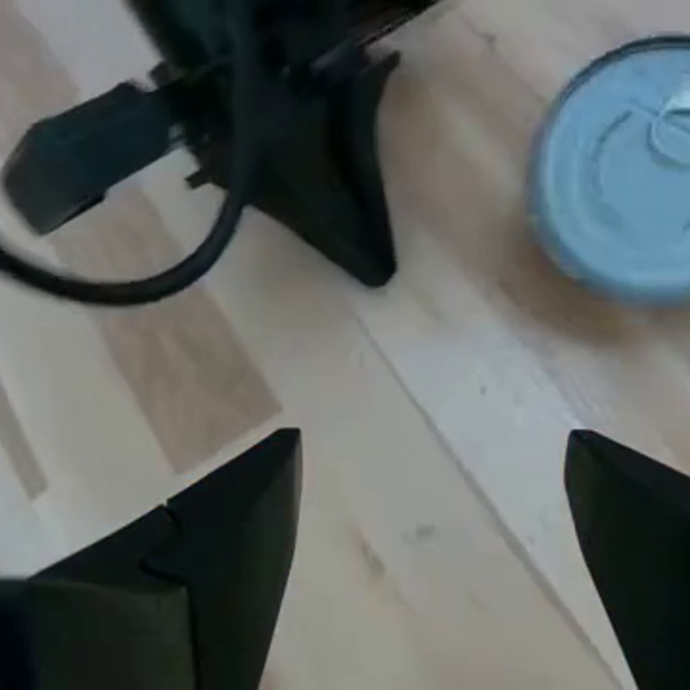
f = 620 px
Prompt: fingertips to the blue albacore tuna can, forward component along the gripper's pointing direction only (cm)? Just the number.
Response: 11.8

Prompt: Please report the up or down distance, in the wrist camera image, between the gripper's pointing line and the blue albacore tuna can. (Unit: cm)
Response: up: 3.8

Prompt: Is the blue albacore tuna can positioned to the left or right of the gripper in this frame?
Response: right

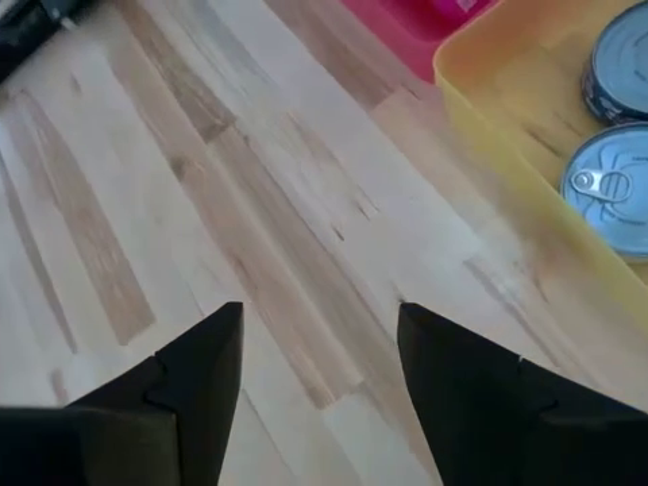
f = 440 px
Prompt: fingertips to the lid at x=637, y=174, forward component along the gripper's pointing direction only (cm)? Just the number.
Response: 17.4

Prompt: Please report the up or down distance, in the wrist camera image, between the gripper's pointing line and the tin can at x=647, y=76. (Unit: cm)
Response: up: 6.0

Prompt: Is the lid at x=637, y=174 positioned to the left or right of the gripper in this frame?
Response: right

